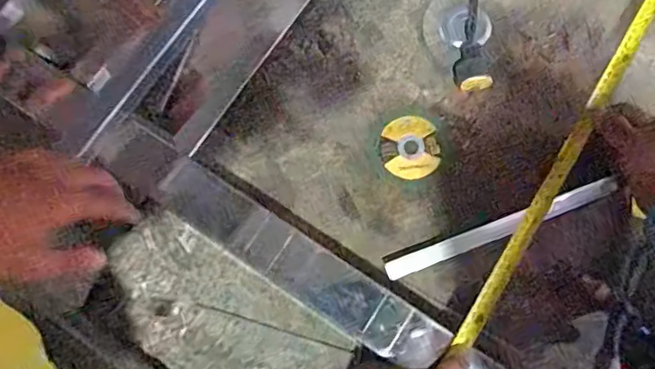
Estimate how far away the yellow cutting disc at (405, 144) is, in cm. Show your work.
Edges: (409, 115), (409, 180)
True size ≈ 6.9 cm
Size in the image = 180 - 115 = 65 px
Focal length ≈ 540 px
Depth = focal length · true size / size in the image = 540 · 6.9 / 65 = 57.3 cm
